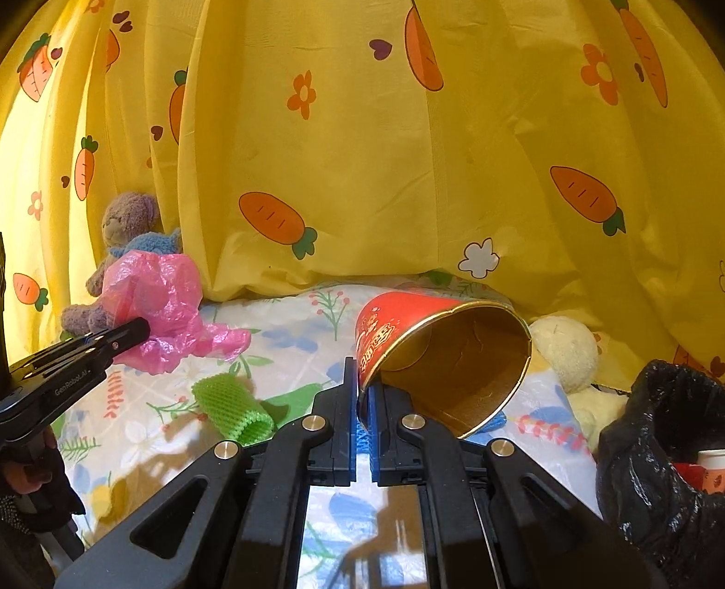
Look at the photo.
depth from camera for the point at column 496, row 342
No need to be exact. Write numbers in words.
thirteen centimetres

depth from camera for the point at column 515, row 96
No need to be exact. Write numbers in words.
thirty-two centimetres

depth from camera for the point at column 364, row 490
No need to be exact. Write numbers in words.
twenty centimetres

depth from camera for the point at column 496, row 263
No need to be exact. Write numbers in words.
forty centimetres

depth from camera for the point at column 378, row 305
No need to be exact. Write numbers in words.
fifteen centimetres

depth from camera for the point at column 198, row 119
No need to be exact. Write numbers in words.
thirty-three centimetres

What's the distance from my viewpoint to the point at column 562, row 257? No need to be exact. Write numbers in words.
forty-three centimetres

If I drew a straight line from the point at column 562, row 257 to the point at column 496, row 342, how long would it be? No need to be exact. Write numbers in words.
forty-two centimetres

